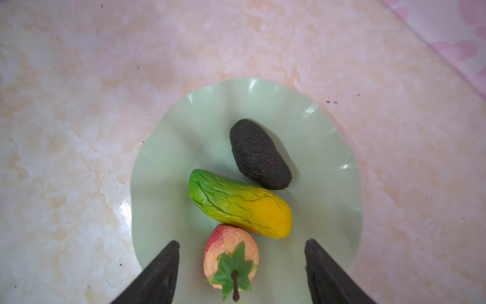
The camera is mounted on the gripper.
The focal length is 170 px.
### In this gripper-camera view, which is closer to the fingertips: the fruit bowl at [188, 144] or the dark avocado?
the dark avocado

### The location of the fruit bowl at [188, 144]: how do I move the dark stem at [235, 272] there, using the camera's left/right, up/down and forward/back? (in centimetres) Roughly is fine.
left by 6 cm, then up by 10 cm, then forward by 6 cm

